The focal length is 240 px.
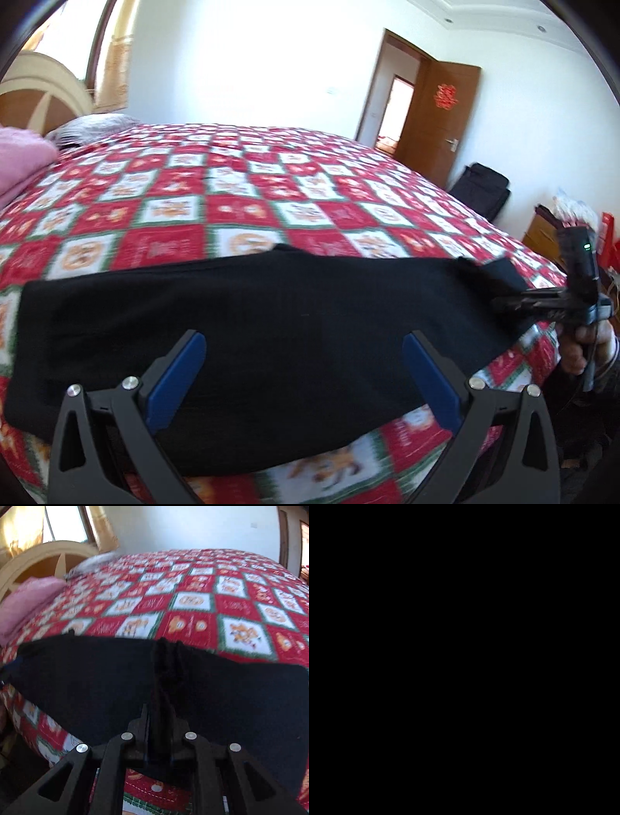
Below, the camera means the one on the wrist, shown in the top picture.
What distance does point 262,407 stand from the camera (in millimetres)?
121

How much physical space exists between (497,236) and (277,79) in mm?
2246

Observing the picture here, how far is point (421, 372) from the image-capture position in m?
0.08

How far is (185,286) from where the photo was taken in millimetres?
154

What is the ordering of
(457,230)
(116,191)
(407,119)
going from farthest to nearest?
(407,119) → (457,230) → (116,191)

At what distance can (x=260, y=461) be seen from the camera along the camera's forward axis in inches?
3.98

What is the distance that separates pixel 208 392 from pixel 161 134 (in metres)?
1.00

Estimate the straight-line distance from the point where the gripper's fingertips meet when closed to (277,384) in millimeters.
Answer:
41

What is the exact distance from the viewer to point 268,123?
6.628ft

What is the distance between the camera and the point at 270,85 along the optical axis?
1.77 m

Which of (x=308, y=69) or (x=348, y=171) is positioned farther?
(x=308, y=69)

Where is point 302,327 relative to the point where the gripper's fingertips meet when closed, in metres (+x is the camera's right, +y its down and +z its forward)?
(0.000, 0.010, 0.035)

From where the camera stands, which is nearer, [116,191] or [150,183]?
[116,191]

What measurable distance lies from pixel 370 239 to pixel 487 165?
2486 millimetres

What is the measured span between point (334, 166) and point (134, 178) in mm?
502

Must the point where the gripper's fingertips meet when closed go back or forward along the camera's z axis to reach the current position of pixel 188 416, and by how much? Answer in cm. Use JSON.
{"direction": "back", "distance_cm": 2.7}

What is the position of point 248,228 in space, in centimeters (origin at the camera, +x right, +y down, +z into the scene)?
(-6.4, -4.3, 27.1)

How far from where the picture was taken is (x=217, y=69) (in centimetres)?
150.7

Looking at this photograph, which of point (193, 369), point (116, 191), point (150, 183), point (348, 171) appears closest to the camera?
point (193, 369)

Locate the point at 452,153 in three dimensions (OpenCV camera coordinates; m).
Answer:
(1.641, -1.221, 2.010)

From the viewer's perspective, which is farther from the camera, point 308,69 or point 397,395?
point 308,69

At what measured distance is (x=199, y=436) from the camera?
9.7 cm

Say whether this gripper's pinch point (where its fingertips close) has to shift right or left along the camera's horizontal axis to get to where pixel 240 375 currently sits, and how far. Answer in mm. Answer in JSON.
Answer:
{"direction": "left", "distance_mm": 38}

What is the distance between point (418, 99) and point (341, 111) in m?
1.18

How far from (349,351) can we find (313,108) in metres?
2.52

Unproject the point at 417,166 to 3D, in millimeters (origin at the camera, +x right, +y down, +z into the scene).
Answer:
(1425, -1222, 2526)

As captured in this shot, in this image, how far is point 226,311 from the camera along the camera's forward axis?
155 millimetres
